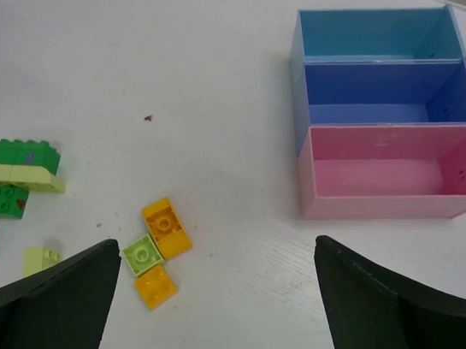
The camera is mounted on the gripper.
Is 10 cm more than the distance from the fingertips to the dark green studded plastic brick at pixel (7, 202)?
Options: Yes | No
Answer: No
